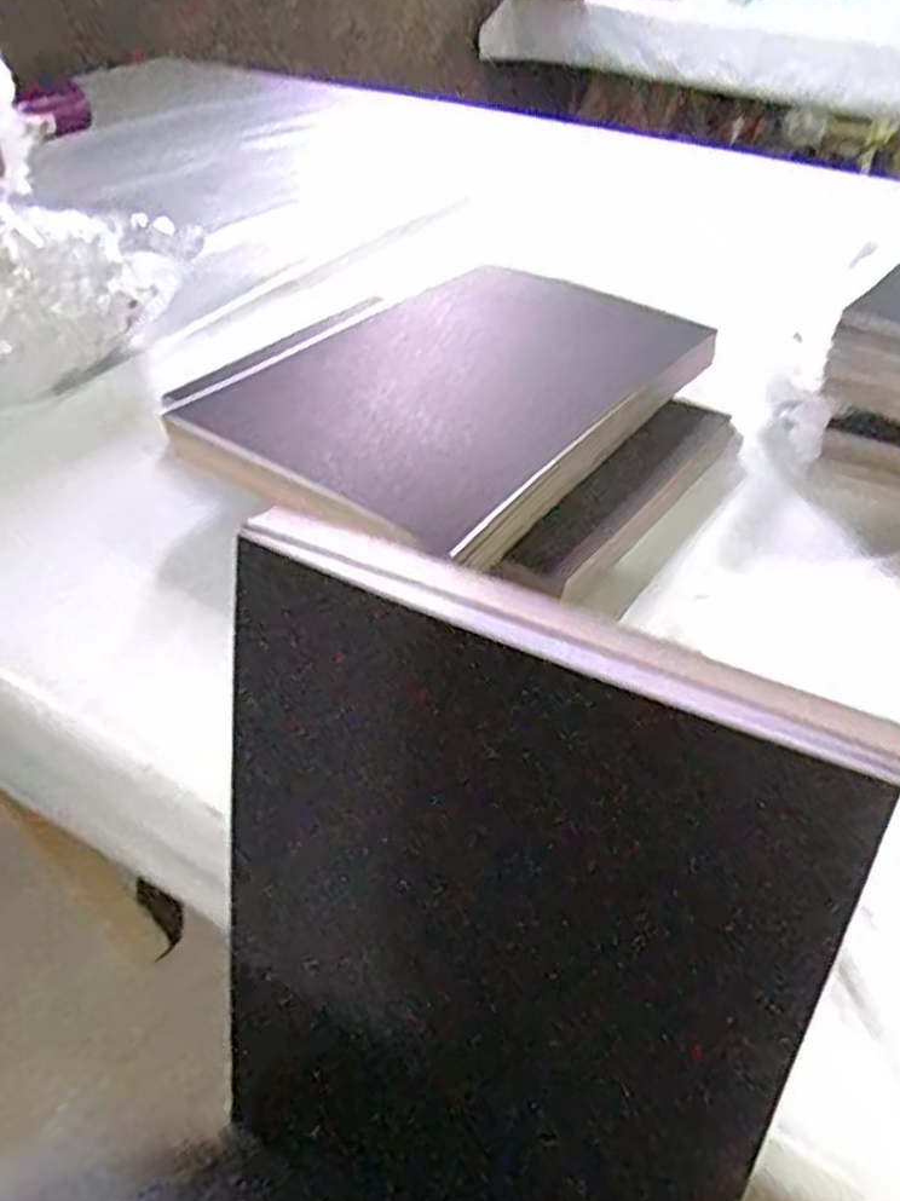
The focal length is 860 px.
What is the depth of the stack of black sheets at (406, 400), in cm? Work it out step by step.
Edges: (164, 420), (714, 334)
Real size ≈ 42.0 cm
Size in the image = √((714 - 164)² + (420 - 334)²) = 557 px
Depth = focal length × real size / size in the image = 860 × 42.0 / 557 = 64.8 cm
